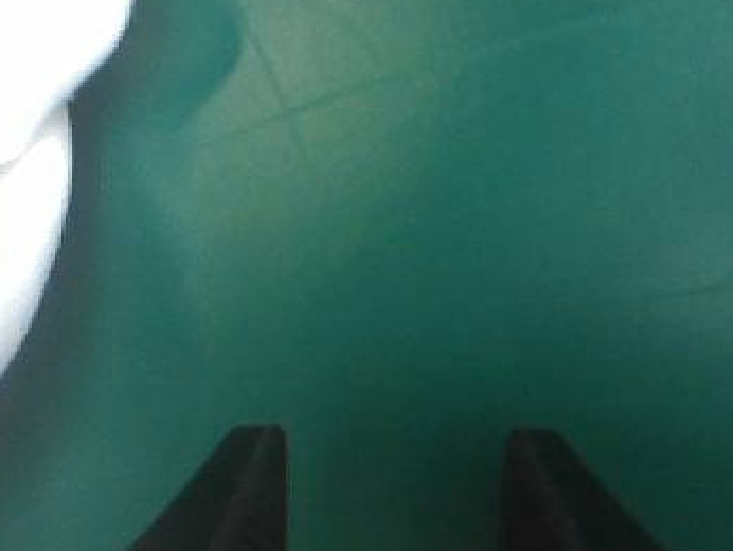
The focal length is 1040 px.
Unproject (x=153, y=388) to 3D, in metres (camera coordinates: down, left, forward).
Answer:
(0.016, 0.030, 0.151)

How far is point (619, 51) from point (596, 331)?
0.031 metres

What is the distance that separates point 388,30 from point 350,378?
0.146ft

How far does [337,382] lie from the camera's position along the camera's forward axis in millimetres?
137

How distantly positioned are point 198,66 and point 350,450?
0.055 m

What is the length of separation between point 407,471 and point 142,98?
63 mm

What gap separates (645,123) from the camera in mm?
114

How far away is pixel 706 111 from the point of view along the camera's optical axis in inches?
4.37

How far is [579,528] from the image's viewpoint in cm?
9.5

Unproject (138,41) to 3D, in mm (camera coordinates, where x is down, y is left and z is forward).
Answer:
(-33, 32, 146)

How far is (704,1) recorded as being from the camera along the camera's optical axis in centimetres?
11.0

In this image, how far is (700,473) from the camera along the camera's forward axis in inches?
4.52

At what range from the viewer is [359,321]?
0.134 m

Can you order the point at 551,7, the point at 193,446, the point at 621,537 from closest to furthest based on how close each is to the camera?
the point at 621,537
the point at 551,7
the point at 193,446

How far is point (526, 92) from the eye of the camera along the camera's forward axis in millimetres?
120

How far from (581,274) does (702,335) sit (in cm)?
1.5

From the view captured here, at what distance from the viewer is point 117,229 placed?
151 mm

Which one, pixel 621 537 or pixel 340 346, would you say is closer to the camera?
pixel 621 537

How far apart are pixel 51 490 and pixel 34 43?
0.068m

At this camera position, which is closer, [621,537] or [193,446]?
[621,537]

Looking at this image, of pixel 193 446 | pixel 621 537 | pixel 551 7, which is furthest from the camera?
pixel 193 446

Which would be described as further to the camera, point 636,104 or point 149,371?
point 149,371

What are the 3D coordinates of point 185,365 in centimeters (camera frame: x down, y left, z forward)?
(1.3, 2.5, 14.8)
